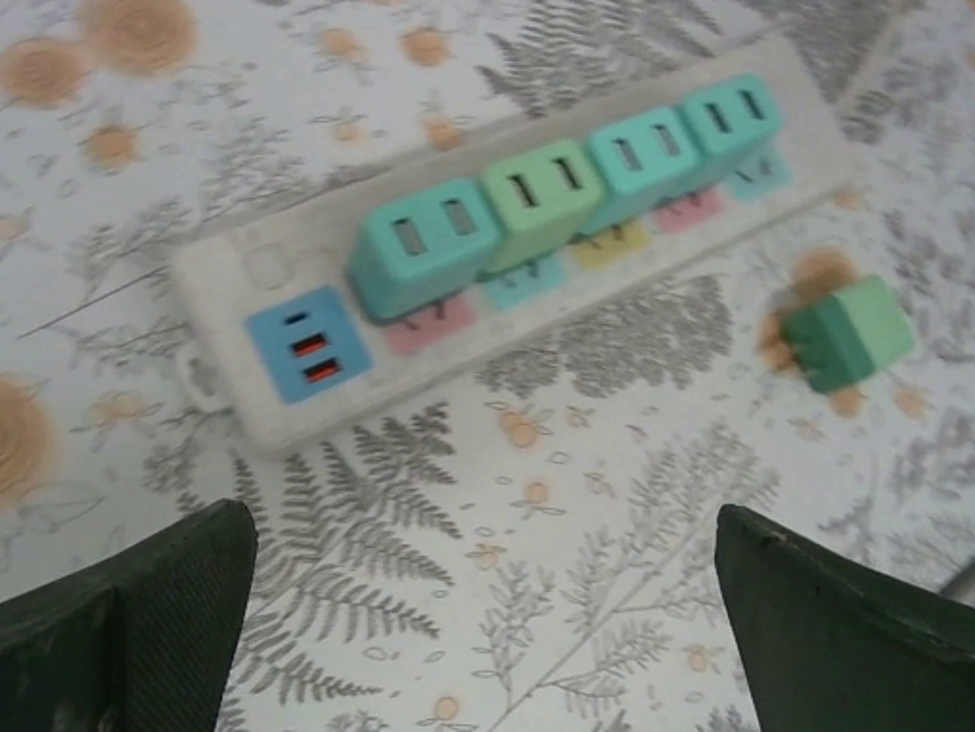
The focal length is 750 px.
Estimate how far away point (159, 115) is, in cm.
29.2
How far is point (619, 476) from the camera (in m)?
0.316
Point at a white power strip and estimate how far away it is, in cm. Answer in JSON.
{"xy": [238, 273], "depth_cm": 25.8}
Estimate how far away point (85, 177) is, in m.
0.280
